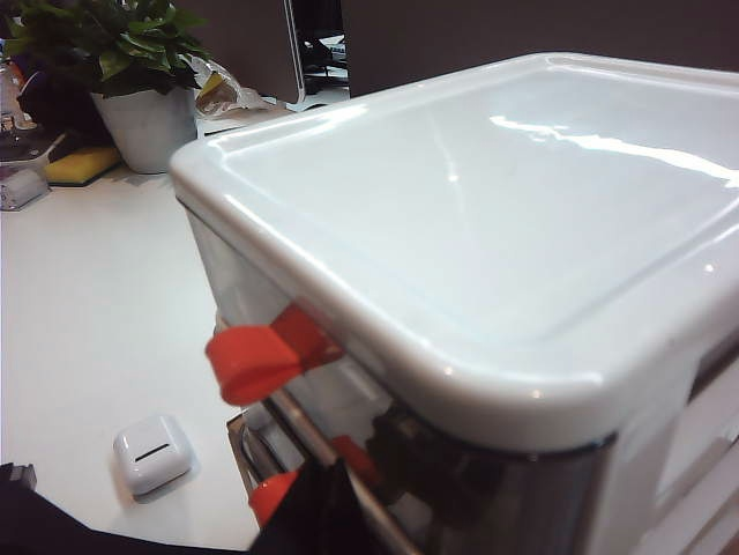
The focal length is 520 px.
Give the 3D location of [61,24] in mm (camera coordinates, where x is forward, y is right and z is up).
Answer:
(725, -434, 346)

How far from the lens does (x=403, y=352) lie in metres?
0.067

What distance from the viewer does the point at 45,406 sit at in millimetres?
419

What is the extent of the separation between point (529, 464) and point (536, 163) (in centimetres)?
6.7

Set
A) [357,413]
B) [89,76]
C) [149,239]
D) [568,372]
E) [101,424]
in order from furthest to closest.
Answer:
[89,76] > [149,239] > [101,424] > [357,413] > [568,372]

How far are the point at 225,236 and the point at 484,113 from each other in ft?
0.264

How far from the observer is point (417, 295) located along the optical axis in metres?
0.075

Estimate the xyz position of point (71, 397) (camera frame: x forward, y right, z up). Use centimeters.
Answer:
(42.5, -24.6, -9.8)

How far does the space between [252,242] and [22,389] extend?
0.446 metres

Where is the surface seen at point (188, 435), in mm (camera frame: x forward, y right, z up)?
(381, -135, -115)

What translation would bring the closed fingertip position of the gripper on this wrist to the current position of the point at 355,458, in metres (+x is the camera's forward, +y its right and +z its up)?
(0.006, 0.005, 0.002)

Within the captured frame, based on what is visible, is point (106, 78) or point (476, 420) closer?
point (476, 420)

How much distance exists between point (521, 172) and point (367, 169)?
3.3cm

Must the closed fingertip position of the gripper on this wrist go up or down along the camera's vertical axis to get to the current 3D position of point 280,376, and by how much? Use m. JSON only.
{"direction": "up", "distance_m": 0.019}

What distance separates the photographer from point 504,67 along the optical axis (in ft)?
0.608

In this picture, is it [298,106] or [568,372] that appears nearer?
[568,372]

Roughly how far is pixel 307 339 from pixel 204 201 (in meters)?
0.043

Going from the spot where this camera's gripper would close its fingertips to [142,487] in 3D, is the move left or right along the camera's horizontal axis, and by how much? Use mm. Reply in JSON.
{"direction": "left", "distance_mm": 139}

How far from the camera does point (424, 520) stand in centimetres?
9.0

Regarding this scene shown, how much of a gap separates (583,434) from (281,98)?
47.01 inches

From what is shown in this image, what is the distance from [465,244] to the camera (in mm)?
84

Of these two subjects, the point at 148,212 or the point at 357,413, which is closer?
the point at 357,413

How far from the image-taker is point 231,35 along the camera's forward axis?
3.827 feet

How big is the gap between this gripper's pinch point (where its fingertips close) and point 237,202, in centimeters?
5.6

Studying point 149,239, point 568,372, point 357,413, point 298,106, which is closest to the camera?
point 568,372

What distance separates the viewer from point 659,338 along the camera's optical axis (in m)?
0.065

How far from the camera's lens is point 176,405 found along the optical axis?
0.408 meters
